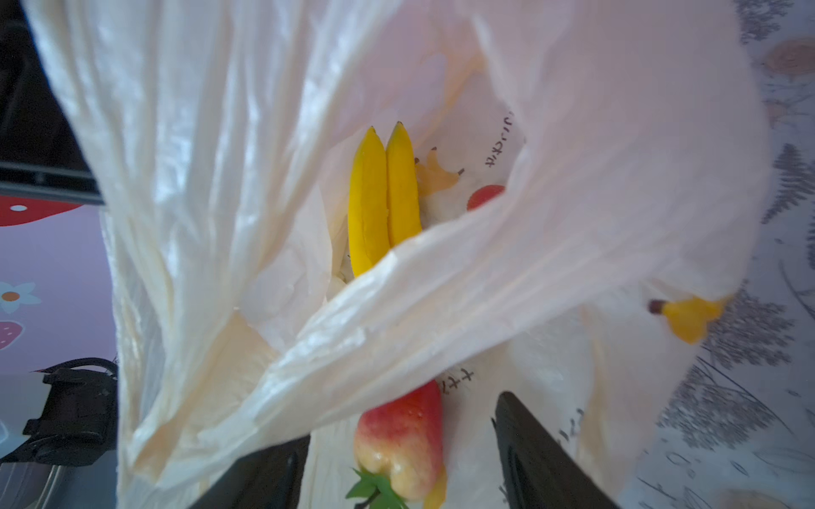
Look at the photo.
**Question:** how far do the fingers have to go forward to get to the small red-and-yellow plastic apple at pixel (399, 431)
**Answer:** 5.0cm

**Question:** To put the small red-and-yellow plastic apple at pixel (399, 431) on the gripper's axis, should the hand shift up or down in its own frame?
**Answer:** Down

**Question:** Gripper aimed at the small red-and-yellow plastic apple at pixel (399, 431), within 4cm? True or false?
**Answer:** False

